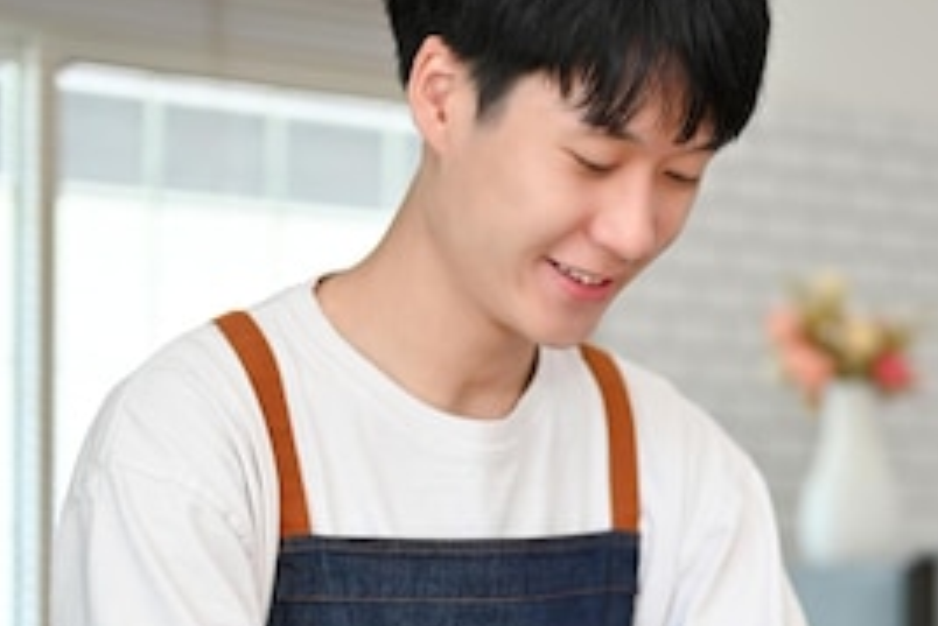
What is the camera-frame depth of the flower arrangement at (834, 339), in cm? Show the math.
Edge pixels: (768, 335), (916, 335)
Real size across the line of sight ≈ 23.1 cm
Size in pixels = 916 − 768 = 148 px
Focal length ≈ 2920 px
Distance = focal length × real size / size in pixels = 2920 × 23.1 / 148 = 455.8 cm
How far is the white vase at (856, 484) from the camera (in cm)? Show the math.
Edge pixels: (850, 382), (850, 564)
Real size across the line of sight ≈ 28.1 cm
Size in pixels = 564 − 382 = 182 px
Distance = focal length × real size / size in pixels = 2920 × 28.1 / 182 = 450.8 cm
